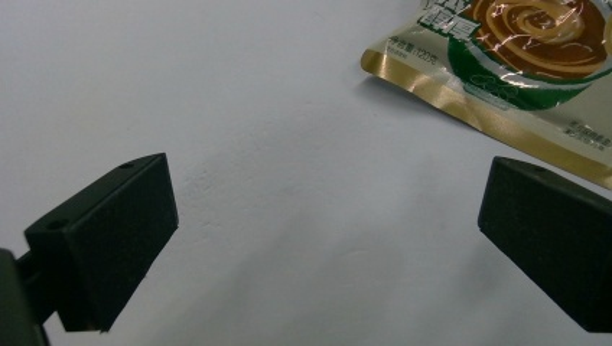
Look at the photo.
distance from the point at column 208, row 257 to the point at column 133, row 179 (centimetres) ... 7.0
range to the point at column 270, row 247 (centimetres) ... 13.4
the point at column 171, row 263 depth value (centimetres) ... 13.6
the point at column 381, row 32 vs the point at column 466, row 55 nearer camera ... point at column 466, row 55
